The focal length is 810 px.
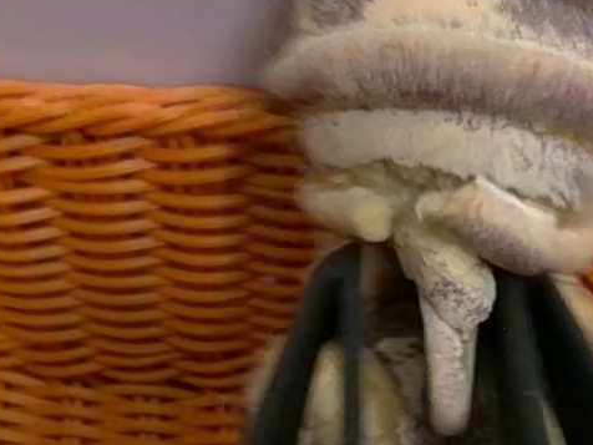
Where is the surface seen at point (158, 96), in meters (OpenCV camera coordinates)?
(-0.031, -0.028, 0.189)

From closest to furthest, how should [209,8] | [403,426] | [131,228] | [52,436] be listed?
[403,426] < [209,8] < [131,228] < [52,436]

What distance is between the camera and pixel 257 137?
185 mm

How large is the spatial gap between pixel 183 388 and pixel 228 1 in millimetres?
122

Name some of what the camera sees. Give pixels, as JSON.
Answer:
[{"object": "swirled brown-and-purple bread roll", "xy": [481, 86]}]

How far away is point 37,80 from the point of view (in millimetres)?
200

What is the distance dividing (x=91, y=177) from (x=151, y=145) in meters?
0.018

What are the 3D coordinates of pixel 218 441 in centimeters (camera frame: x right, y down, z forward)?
(-2.3, 6.5, 23.6)

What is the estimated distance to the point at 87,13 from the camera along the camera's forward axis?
186mm

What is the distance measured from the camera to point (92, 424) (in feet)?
0.782

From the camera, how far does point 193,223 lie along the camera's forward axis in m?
0.204

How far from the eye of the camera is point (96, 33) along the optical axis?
19.0 cm

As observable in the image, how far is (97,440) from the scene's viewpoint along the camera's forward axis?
9.27 inches

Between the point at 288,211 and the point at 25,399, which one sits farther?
the point at 25,399

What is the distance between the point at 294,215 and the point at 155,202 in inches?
1.33

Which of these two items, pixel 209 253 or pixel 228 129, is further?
pixel 209 253

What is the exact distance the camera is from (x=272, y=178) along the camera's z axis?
0.194 m

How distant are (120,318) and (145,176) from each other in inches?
2.13
